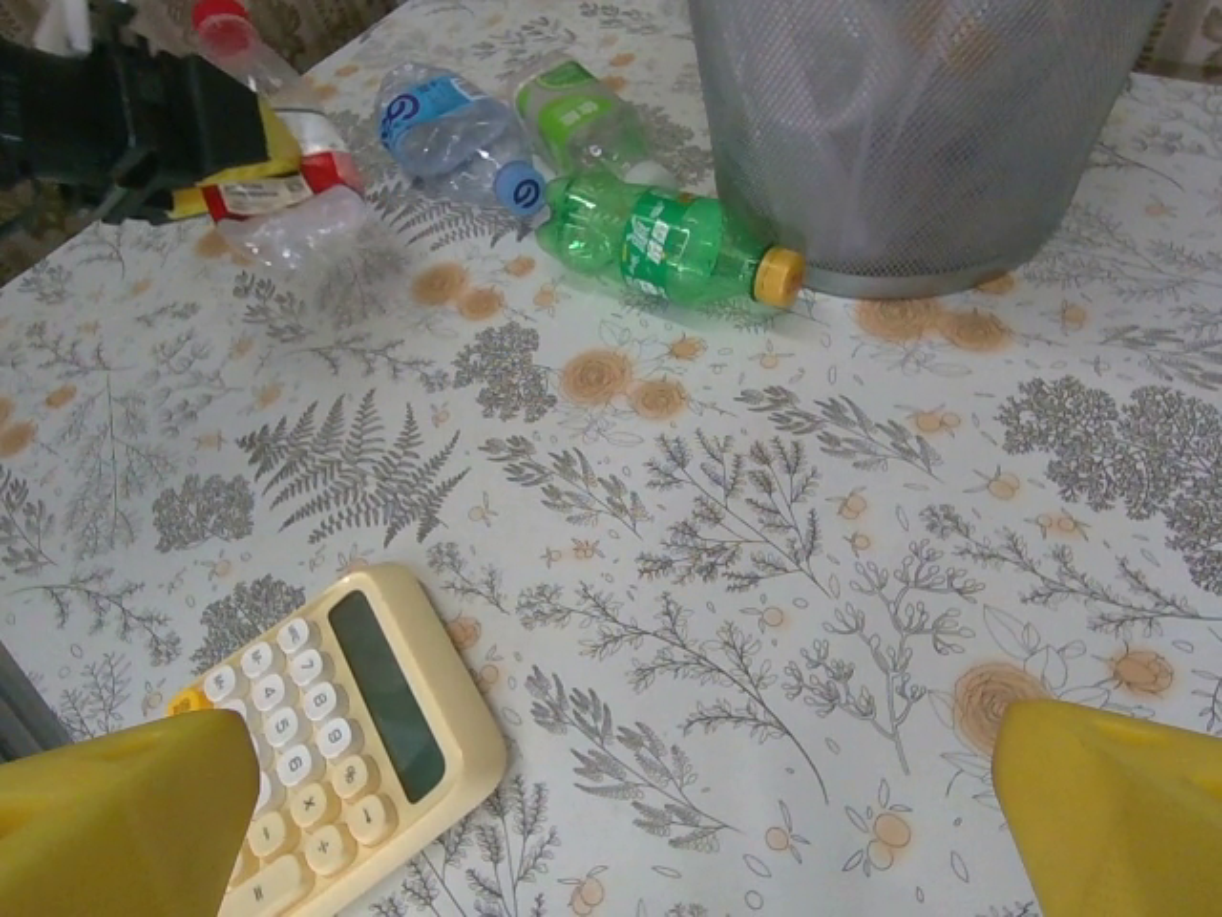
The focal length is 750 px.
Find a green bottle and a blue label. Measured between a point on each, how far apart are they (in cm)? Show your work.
Green bottle: at (638, 237), depth ≈ 41.1 cm
Blue label: at (440, 96), depth ≈ 54.7 cm
Offset in the image plane ≈ 20.4 cm
Depth offset = 54.7 − 41.1 = 13.6 cm
Distance = √(offset in the image plane² + depth offset²) = √(20.4² + 13.6²) = 24.5 cm
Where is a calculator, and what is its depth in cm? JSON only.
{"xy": [379, 746], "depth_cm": 30.8}
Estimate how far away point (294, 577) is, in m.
0.39
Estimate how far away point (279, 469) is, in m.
0.43
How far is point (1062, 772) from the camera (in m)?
0.08
